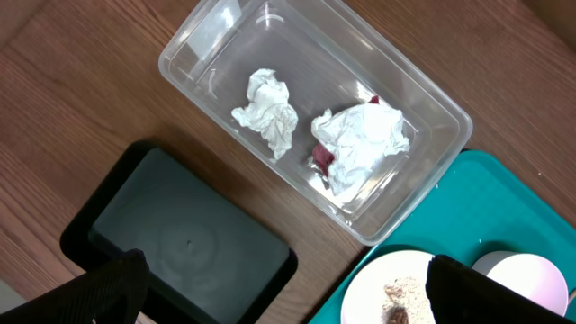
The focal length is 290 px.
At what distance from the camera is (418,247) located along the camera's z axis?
426 mm

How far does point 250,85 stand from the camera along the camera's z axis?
39.3cm

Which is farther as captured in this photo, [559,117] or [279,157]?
[559,117]

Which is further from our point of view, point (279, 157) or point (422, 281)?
point (422, 281)

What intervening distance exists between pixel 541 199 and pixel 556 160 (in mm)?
67

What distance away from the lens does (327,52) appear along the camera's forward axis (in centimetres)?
41.3

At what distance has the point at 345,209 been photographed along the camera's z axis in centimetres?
42.4

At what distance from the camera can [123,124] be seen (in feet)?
1.339

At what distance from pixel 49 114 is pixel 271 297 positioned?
402 mm

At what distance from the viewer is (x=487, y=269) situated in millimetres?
393

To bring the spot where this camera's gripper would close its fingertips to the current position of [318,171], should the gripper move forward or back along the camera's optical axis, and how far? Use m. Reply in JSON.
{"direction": "forward", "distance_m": 0.303}

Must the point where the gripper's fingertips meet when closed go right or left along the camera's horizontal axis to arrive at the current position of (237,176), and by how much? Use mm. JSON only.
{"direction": "left", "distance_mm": 73}

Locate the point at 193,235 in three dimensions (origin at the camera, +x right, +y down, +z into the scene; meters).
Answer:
(-0.136, 0.102, 0.413)

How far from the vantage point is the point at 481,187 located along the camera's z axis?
42.7 centimetres

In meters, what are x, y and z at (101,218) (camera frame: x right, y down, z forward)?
(-0.264, 0.078, 0.407)

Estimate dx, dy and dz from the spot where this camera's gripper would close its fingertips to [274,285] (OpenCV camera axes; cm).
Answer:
(-2.0, 14.0, 31.9)

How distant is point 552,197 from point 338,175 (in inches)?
13.52

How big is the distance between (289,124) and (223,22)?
0.150 m

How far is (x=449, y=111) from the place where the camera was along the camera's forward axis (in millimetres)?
323

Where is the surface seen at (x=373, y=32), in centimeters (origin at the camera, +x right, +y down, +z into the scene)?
(8.9, -13.8, 30.8)

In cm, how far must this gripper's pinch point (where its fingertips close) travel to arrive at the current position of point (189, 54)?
31.9

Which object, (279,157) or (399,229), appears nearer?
(279,157)

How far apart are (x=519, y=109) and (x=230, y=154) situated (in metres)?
0.432

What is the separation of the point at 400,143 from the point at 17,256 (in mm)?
550

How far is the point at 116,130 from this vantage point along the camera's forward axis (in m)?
0.408
